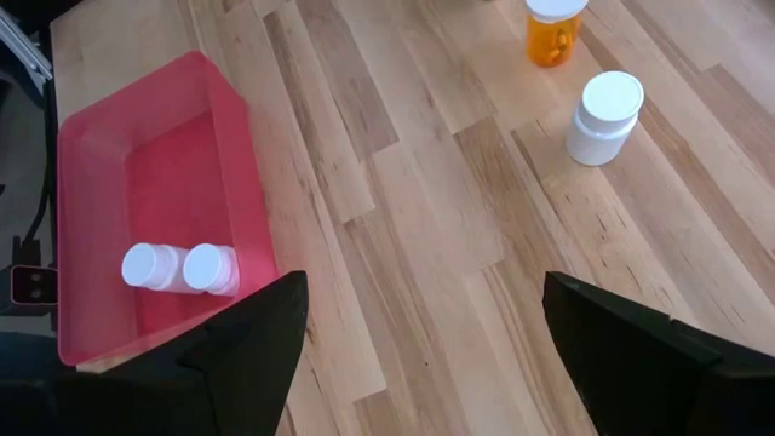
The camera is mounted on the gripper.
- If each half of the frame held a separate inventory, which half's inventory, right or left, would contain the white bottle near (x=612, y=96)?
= right
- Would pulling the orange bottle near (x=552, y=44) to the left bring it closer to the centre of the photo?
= yes
